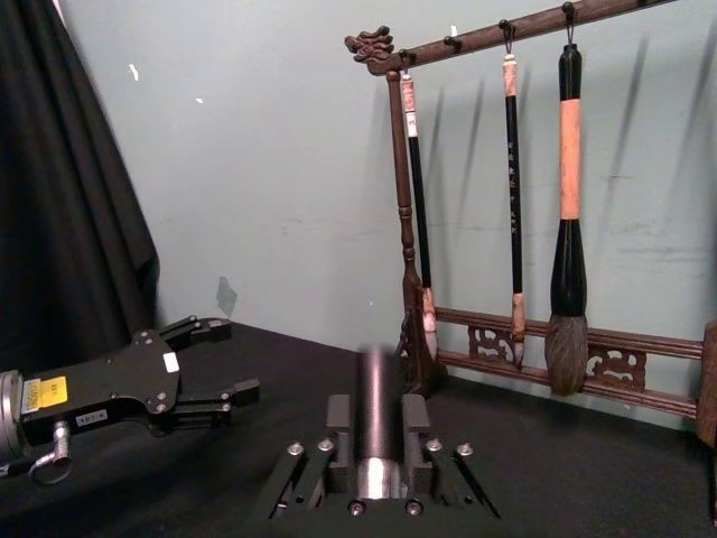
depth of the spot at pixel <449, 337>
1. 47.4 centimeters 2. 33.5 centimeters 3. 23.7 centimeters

1

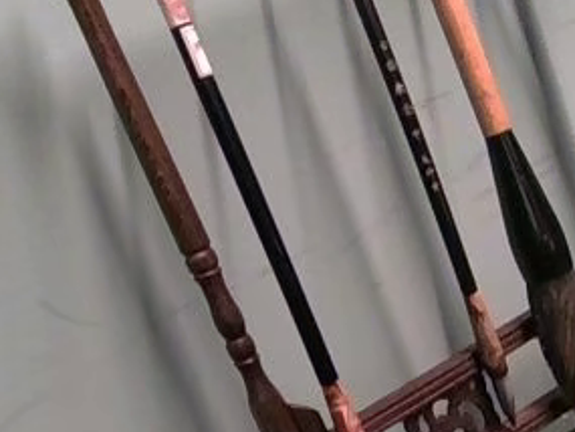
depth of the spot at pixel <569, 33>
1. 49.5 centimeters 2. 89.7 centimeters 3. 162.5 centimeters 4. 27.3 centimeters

1

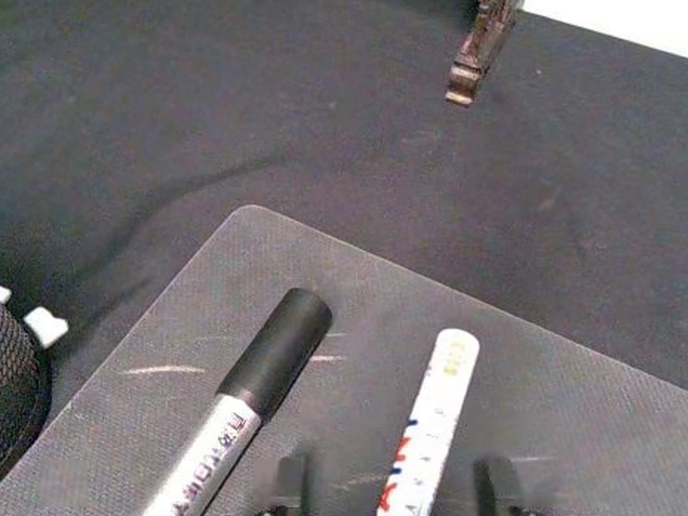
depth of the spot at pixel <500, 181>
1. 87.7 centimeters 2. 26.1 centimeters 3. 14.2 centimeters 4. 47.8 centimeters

2

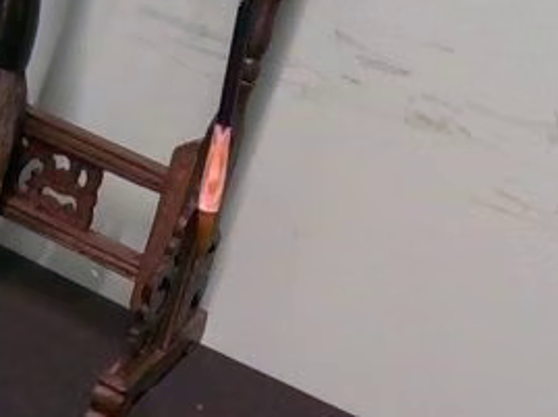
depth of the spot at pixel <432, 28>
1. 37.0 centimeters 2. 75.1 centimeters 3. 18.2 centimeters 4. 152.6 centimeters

1

